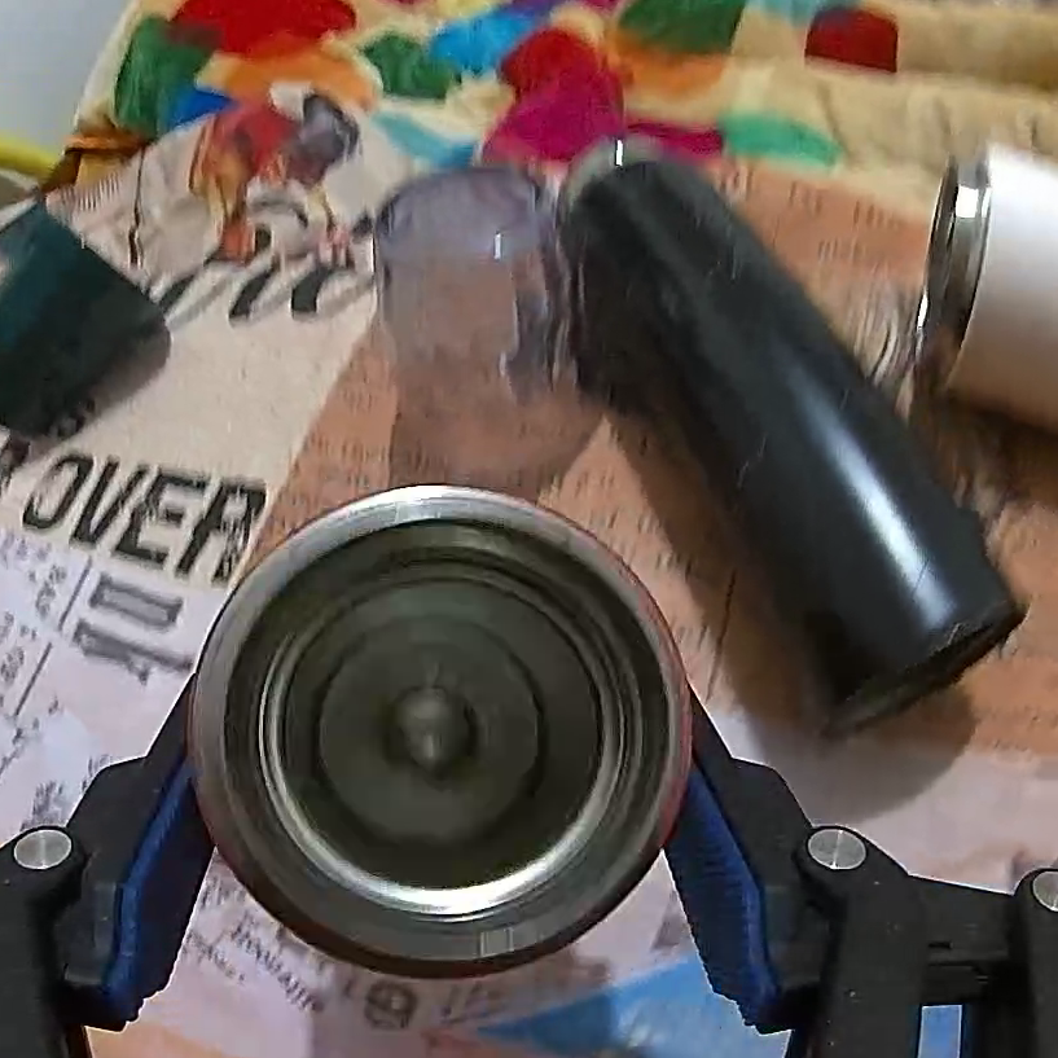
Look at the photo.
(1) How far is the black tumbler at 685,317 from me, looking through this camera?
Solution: Relative to the camera, the black tumbler at 685,317 sits at a depth of 0.215 m.
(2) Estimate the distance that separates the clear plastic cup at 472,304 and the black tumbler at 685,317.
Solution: Going straight from the clear plastic cup at 472,304 to the black tumbler at 685,317 covers 0.061 m.
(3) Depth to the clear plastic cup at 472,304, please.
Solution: The z-distance from the camera to the clear plastic cup at 472,304 is 0.218 m.
